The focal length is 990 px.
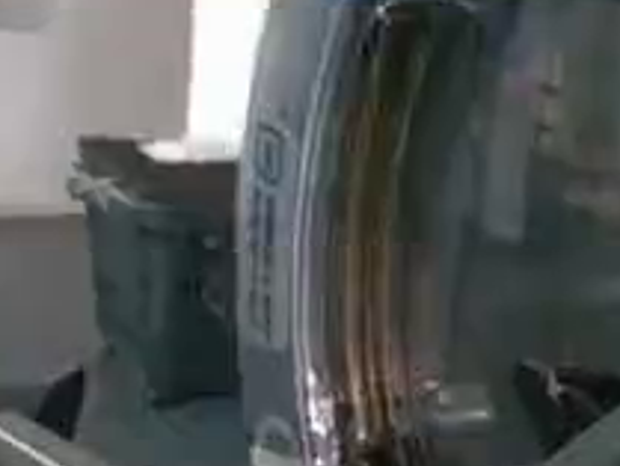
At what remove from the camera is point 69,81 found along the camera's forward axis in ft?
10.92

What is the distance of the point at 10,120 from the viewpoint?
328.5 cm

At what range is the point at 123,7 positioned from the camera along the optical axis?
3.34 meters

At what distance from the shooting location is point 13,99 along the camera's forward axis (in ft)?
10.74

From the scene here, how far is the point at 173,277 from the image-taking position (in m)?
1.63

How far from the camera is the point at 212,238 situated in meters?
1.64

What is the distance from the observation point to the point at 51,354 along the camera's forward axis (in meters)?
1.94
